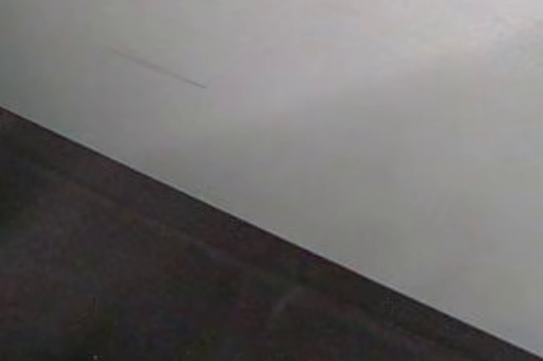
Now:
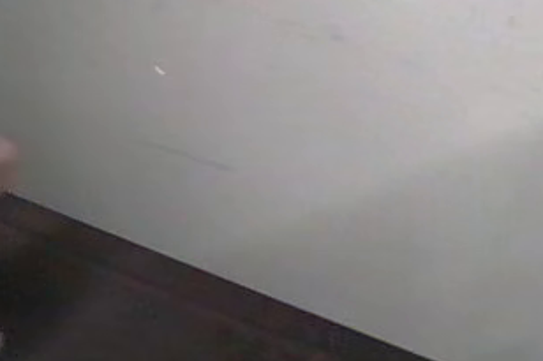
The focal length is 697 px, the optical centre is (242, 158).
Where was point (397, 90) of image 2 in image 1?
[389, 12]
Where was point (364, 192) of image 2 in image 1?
[342, 121]
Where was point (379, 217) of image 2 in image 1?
[356, 148]
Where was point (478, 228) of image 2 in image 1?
[458, 167]
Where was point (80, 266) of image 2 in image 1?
[31, 171]
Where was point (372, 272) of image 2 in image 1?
[342, 205]
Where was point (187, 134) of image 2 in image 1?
[156, 43]
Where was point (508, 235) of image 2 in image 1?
[489, 176]
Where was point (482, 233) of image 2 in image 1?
[461, 173]
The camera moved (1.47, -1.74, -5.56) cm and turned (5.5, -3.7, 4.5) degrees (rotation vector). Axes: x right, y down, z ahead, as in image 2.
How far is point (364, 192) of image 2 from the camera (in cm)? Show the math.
In image 1: (342, 121)
Lens distortion: small
Corrected for the turn = (342, 121) rotated by (-5.5, 3.7, -4.5) degrees = (388, 178)
Parallax in x = 388 - 364 = 24 px
Pixels from centre = 388 - 242 = 146 px
Depth = (focal length * move right - pixels from centre * move ahead) / parallax = (697 * 1.47 - 146 * (-5.56)) / 24 = (1024.59 - (-811.76)) / 24 = 1836.35 / 24 = 76.5 cm
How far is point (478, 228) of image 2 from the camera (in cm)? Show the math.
In image 1: (458, 167)
Lens distortion: small
Corrected for the turn = (458, 167) rotated by (-5.5, 3.7, -4.5) degrees = (512, 216)
Parallax in x = 512 - 478 = 34 px
Pixels from centre = 512 - 242 = 270 px
Depth = (focal length * move right - pixels from centre * move ahead) / parallax = (697 * 1.47 - 270 * (-5.56)) / 34 = (1024.59 - (-1501.2)) / 34 = 2525.79 / 34 = 74.3 cm
